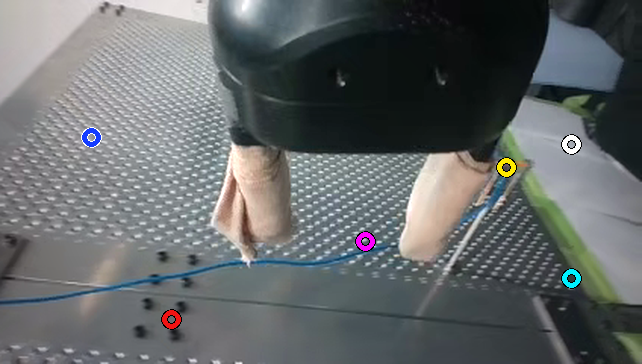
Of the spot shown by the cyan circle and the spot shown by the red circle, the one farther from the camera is the spot shown by the cyan circle.
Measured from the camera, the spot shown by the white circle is 97.0 centimetres away.
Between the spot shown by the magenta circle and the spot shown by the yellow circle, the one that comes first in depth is the spot shown by the yellow circle.
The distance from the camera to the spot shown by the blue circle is 60.0 centimetres.
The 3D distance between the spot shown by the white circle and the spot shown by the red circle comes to 88.2 centimetres.
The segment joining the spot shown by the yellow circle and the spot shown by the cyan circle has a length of 24.2 centimetres.
